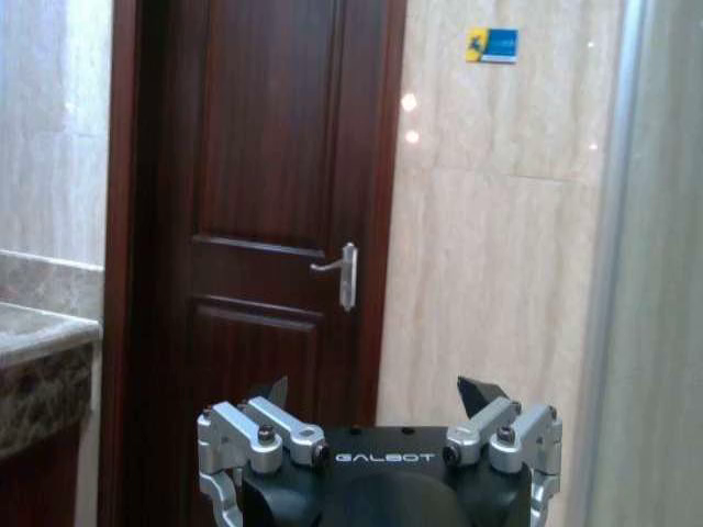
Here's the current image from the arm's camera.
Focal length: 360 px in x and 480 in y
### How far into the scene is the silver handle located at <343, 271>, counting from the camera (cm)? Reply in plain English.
Relative to the camera, the silver handle located at <343, 271> sits at a depth of 108.5 centimetres.

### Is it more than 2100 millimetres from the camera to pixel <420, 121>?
Nope.

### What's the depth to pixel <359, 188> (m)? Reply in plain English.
The estimated depth of pixel <359, 188> from the camera is 1.081 metres.

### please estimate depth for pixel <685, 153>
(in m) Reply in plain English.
The camera sees pixel <685, 153> at a depth of 0.867 metres.

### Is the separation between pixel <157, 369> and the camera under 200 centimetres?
Yep.

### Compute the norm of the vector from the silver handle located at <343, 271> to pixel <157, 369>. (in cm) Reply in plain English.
The silver handle located at <343, 271> and pixel <157, 369> sit about 67.2 centimetres from each other.

